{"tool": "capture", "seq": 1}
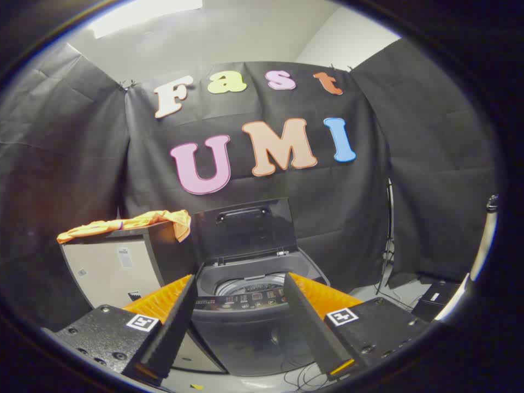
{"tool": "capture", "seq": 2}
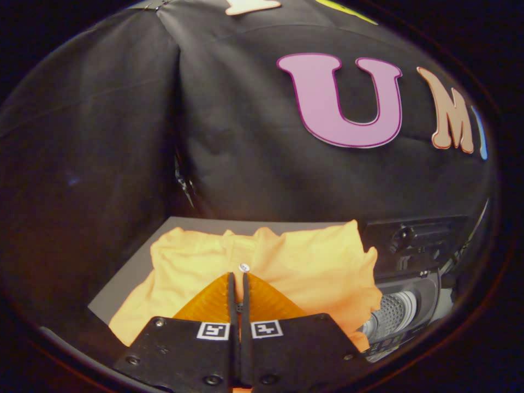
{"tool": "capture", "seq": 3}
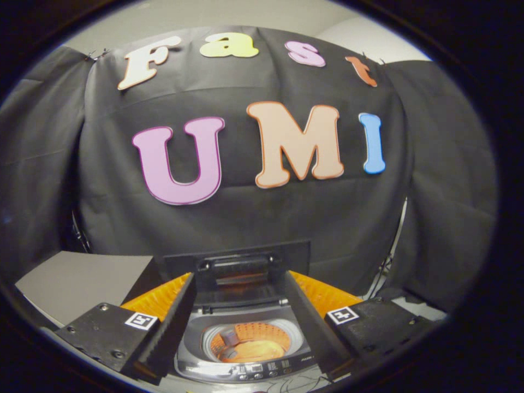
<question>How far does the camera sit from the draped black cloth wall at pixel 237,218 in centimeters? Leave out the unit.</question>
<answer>57.3</answer>
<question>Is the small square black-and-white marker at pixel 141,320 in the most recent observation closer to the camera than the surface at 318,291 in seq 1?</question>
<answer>Yes.</answer>
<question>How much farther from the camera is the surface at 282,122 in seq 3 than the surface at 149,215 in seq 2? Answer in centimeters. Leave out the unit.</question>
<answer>15.0</answer>
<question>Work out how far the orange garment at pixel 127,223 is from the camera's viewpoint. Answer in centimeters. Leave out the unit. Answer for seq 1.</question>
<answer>33.6</answer>
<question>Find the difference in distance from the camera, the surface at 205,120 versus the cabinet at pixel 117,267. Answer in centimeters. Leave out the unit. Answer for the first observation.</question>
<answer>51.1</answer>
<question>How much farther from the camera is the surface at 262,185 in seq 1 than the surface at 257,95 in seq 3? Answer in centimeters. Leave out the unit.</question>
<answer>34.3</answer>
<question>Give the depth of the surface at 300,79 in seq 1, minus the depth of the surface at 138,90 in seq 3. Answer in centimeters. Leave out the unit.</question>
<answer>47.1</answer>
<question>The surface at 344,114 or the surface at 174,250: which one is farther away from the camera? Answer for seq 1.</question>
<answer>surface at 344,114</answer>
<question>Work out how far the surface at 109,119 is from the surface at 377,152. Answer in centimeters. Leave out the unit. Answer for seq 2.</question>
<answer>61.3</answer>
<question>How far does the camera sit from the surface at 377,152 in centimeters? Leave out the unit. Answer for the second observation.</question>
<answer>37.8</answer>
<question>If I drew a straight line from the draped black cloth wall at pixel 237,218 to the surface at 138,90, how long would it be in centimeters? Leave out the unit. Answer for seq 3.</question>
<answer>64.4</answer>
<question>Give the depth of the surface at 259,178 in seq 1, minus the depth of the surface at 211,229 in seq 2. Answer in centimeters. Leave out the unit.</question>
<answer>48.4</answer>
